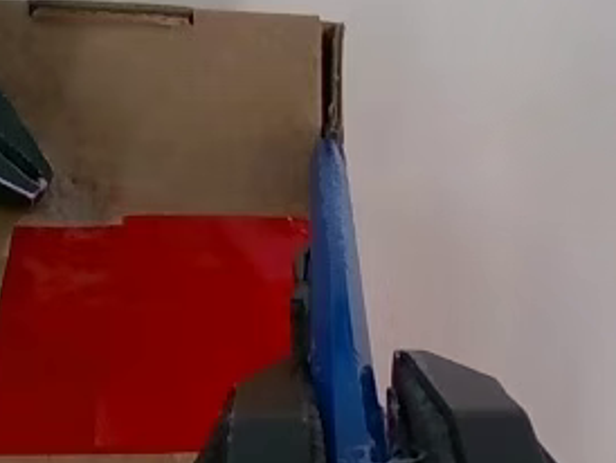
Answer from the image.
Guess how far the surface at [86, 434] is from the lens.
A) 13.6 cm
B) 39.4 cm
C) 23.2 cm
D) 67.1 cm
A
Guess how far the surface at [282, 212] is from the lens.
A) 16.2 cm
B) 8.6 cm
A
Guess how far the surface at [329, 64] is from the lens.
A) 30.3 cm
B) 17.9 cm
B
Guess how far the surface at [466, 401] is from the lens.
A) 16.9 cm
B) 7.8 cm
B
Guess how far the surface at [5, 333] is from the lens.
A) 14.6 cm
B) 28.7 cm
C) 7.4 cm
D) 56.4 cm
A
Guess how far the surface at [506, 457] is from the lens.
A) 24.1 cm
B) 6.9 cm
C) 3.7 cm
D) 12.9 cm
B
